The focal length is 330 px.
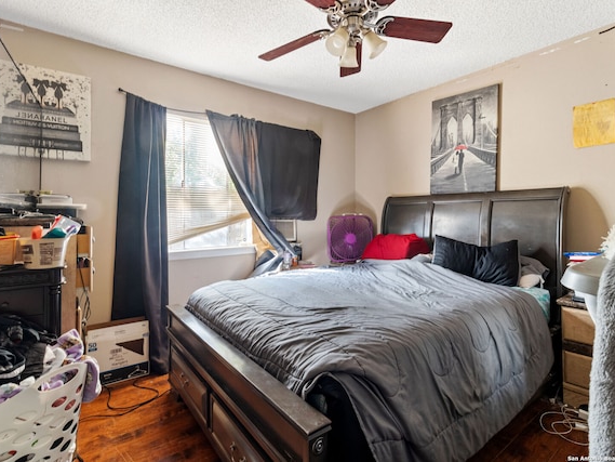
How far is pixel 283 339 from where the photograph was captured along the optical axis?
1410mm

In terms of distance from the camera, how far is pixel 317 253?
3.91 metres

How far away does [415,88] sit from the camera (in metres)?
3.32

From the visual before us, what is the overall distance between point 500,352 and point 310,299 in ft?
3.34

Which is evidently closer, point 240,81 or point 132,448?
point 132,448

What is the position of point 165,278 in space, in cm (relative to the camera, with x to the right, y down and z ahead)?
(-120, 40, 283)

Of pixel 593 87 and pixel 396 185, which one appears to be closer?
pixel 593 87

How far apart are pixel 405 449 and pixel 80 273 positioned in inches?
86.0

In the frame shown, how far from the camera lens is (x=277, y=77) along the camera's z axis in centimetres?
309

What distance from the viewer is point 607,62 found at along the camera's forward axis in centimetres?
224

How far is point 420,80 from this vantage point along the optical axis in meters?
3.13

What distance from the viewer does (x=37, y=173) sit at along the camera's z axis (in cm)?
234

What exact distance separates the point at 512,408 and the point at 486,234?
1511mm

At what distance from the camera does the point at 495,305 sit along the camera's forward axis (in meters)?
1.83

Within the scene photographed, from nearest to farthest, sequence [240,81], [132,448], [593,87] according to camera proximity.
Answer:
[132,448]
[593,87]
[240,81]

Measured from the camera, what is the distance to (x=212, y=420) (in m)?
1.64

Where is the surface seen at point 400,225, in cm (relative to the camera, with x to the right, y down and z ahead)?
(98, -6, 347)

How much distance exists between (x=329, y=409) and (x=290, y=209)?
2.61m

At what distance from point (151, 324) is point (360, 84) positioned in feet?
9.44

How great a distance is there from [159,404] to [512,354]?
84.2 inches

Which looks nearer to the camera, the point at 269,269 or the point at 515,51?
the point at 515,51

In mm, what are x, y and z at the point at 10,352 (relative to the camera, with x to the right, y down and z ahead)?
(-1174, 479, 1335)

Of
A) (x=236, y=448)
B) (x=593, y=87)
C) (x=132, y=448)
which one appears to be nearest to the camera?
(x=236, y=448)
